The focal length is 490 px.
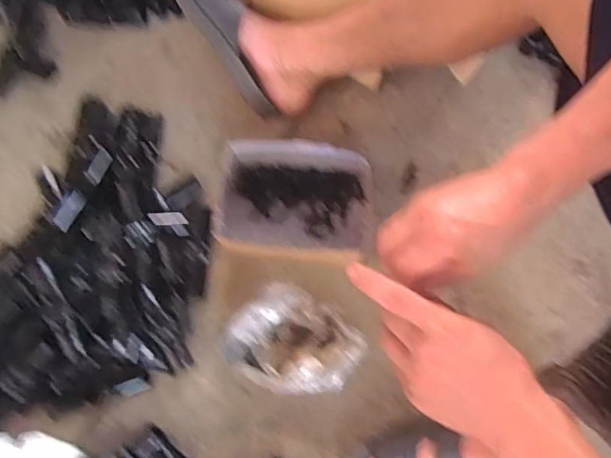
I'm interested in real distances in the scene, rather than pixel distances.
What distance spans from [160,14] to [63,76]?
0.595 ft

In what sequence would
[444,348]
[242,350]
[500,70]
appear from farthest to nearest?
[500,70] → [242,350] → [444,348]

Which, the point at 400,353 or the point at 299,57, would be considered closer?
the point at 400,353

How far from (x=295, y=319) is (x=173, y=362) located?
16.7 cm

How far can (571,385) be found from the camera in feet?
1.53

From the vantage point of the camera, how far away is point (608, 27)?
431 mm

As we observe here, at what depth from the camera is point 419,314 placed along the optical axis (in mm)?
375

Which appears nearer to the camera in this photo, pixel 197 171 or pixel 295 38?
pixel 295 38

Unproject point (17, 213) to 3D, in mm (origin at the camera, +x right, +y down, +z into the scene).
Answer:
(-433, -24, 772)

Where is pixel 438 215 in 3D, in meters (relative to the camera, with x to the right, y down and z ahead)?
(0.106, -0.011, 0.385)

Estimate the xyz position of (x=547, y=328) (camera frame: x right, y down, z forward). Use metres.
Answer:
(0.330, 0.135, 0.658)

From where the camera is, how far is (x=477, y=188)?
392 millimetres

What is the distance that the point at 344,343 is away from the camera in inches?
25.86

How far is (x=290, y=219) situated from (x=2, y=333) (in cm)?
41.6

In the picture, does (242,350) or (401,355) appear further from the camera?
(242,350)

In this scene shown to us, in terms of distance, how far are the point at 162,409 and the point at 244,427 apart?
11.4 cm

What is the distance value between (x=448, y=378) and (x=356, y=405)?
0.33m

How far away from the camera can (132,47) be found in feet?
2.60

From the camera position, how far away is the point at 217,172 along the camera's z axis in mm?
736

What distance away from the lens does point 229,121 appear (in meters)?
0.77

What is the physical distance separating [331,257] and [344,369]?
0.15 metres

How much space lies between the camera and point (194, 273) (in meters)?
0.69

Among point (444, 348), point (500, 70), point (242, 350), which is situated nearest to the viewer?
point (444, 348)
